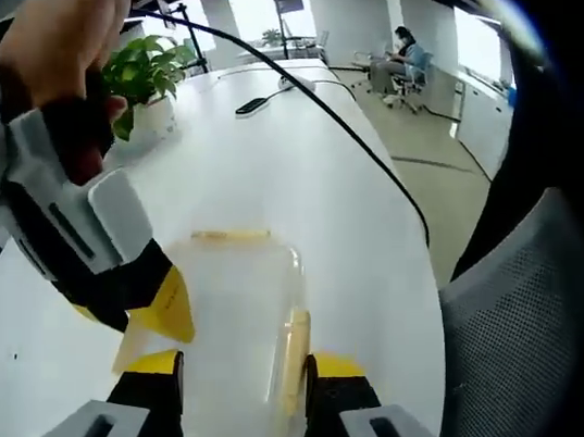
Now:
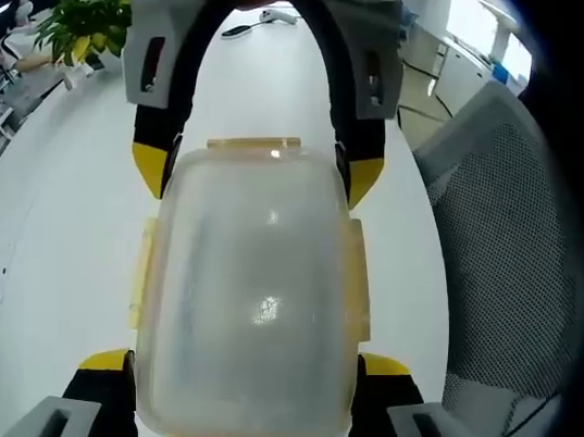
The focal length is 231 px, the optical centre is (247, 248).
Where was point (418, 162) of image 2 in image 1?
[444, 305]
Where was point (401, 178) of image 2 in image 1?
[416, 344]
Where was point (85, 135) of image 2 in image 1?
hidden
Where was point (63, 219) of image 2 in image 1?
[64, 337]
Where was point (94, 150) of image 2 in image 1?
hidden
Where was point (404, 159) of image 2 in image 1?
[426, 310]
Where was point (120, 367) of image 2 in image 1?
on the gripper
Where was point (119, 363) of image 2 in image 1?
on the gripper
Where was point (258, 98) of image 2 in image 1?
[258, 226]
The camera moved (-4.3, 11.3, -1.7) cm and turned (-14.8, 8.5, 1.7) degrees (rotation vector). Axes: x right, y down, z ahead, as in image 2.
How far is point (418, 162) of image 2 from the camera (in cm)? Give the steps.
Match in image 1: (444, 305)
Lens distortion: too large to triangulate
Depth by eye ≈ 21.7 cm
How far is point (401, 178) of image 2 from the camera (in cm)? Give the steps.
Match in image 1: (416, 344)
Lens distortion: too large to triangulate
Depth by eye ≈ 20.2 cm
